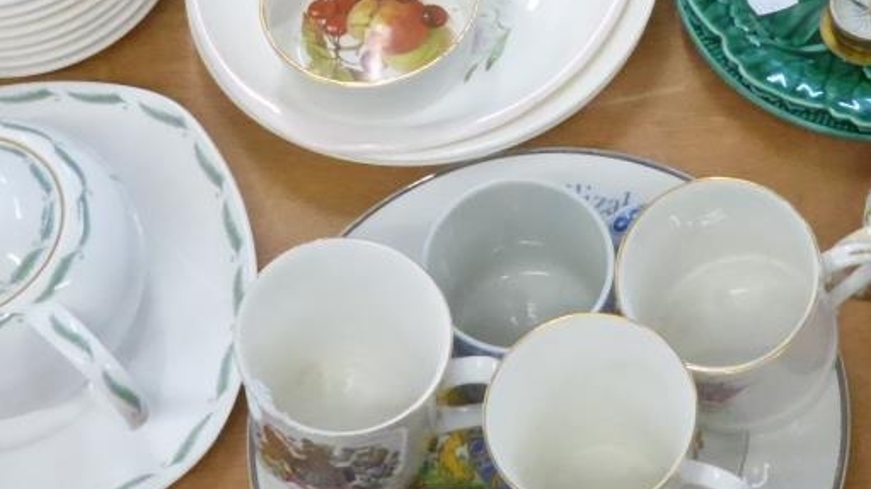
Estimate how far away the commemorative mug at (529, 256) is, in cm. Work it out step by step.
Endpoints: (442, 294), (605, 222)
Actual span: about 10.5 cm
Apparent span = sqrt((605 - 442)^2 + (294 - 222)^2) = 178 px
Focal length: about 1580 px
Depth = focal length * actual span / apparent span = 1580 * 10.5 / 178 = 93.2 cm
